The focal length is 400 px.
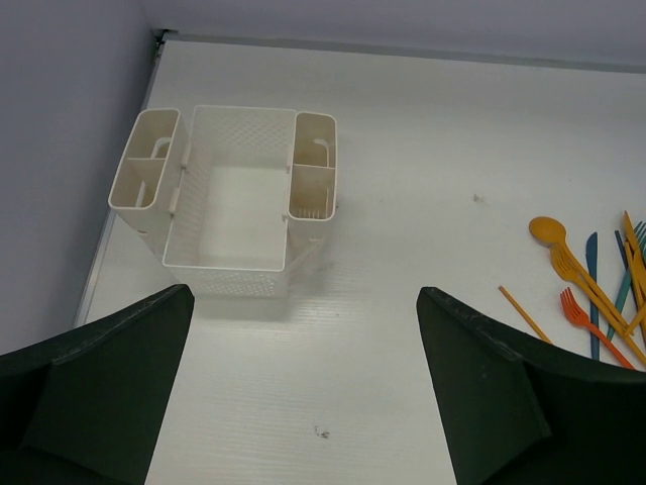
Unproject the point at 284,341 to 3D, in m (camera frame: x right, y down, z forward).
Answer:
(-0.040, 0.106, 0.453)

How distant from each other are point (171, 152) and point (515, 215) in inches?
17.00

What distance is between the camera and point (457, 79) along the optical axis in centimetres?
61.4

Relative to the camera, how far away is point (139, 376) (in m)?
0.109

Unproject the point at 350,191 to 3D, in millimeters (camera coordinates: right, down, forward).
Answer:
(43, -77, 532)

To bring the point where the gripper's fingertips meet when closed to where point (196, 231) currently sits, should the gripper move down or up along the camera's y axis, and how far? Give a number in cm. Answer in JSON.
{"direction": "up", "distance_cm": 3.7}

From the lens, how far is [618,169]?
554mm

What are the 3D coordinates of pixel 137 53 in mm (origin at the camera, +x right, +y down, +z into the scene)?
(-283, -306, 610)

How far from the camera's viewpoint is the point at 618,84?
2.019 ft

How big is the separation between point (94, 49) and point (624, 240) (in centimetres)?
73.1

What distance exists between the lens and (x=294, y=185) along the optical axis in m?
0.419

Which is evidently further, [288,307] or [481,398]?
[288,307]

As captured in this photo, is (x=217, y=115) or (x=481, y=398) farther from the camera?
(x=217, y=115)

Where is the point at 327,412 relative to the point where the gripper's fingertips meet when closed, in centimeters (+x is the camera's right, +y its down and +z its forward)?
(1.5, 16.0, 27.5)

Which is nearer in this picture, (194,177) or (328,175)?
(328,175)

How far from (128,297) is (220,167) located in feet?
0.673

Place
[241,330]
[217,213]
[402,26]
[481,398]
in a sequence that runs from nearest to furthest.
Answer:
[481,398] → [241,330] → [217,213] → [402,26]

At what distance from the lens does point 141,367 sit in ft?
0.359

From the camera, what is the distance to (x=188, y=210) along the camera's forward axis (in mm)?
445

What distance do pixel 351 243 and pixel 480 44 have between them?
41.8 centimetres

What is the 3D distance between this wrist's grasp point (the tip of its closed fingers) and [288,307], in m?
0.325

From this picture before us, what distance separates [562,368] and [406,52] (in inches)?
26.53

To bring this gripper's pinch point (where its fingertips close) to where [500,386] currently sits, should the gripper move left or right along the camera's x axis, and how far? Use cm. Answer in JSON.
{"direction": "right", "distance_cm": 4.4}

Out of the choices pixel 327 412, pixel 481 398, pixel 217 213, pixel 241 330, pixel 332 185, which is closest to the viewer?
pixel 481 398

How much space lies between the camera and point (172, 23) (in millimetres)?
645

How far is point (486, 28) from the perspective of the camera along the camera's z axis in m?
0.614

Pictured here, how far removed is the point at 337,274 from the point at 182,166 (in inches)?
8.53
